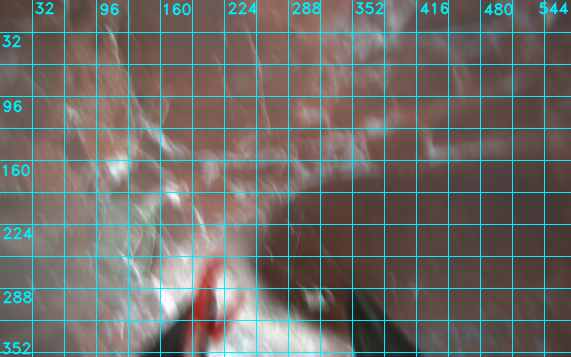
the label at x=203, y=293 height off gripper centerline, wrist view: up by 0.009 m
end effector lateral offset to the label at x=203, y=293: left by 0.032 m
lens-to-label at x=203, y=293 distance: 0.086 m
